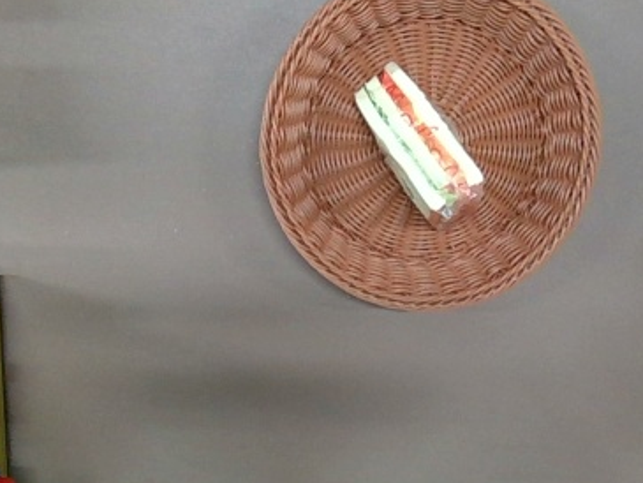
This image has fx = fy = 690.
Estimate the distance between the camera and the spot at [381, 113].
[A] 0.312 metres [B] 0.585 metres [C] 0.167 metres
[B]
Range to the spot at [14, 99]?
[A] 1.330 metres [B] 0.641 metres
[B]
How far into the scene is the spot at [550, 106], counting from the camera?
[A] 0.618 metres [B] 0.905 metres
[A]
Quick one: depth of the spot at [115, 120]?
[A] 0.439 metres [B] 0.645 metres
[B]
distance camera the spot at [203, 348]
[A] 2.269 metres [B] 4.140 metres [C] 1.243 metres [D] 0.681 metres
[D]
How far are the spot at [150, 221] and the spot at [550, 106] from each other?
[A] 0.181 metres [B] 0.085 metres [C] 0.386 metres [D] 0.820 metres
[C]
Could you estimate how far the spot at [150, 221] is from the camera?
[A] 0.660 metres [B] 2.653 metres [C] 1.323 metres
[A]
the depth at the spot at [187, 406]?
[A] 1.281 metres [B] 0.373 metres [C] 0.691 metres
[C]
